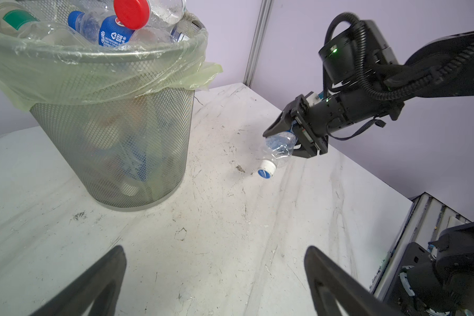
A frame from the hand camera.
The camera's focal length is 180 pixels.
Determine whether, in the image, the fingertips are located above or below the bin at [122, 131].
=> Below.
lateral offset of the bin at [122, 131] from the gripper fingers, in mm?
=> Left 118 mm.
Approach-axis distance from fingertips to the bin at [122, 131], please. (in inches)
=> 5.8 in.
